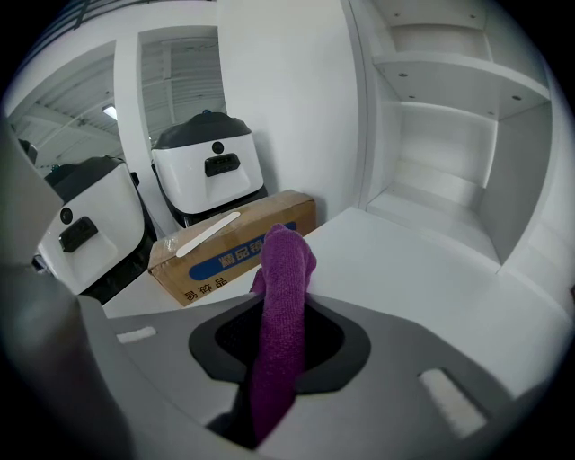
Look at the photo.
[INFO] the purple cloth located at [283, 296] z-depth (millimeters): 77
[INFO] distance from camera to the spot at [286, 287] (millimeters): 80
[INFO] the spot at [302, 269] range from camera (millimeters): 91
[INFO] spatial distance the purple cloth located at [283, 296] to the spot at [175, 277] (millimeters): 399
[INFO] the spot at [392, 185] depth (millimeters): 297
[INFO] range the spot at [215, 173] to the spot at [386, 220] (millimeters): 630
[INFO] estimated depth of the spot at [215, 173] (millimeters): 540
